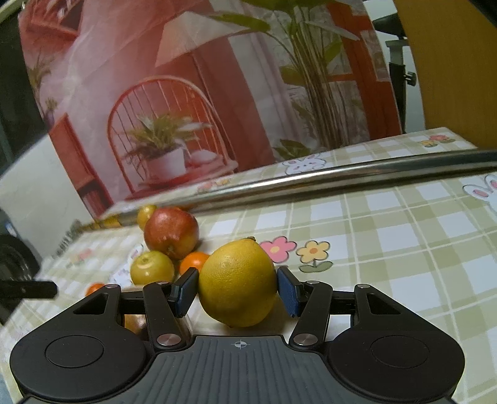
If the image centre were the origin and the x-axis pointed left, would the red apple's x value be negative or positive?
Options: positive | negative
positive
Under the convention that brightness falls off with distance from the lens in a depth image, which object shows up more brightly, the lemon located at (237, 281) or the red apple?
Options: the red apple | the lemon
the lemon
Suppose a laser rangefinder on the camera measures both. Which reflection returns sooner, the lemon or the red apple?
Options: the red apple | the lemon
the lemon
